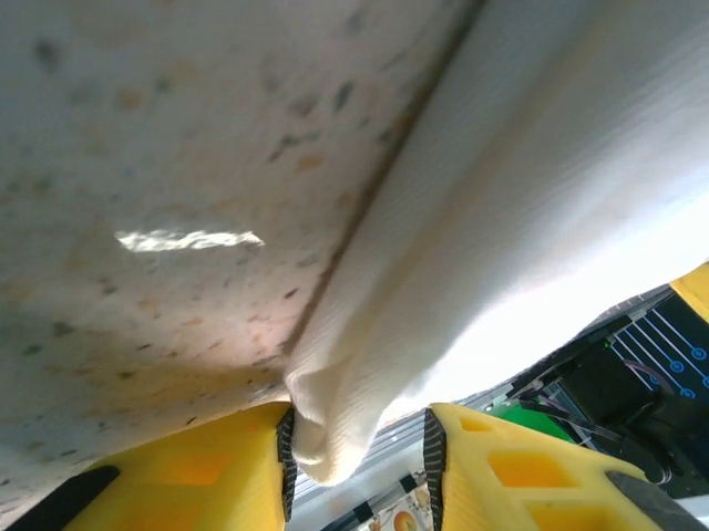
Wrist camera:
<question>is point (245, 453) closer than 1 inch to the camera</question>
<answer>No.</answer>
<question>is point (358, 342) closer than 5 inches to the camera</question>
<answer>Yes.</answer>
<question>is point (141, 153) closer than 0.9 inches to the camera</question>
<answer>No.</answer>
<question>is point (279, 354) closer than 2 inches to the camera</question>
<answer>No.</answer>
<question>is point (175, 467) closer than 1.3 inches to the camera</question>
<answer>No.</answer>
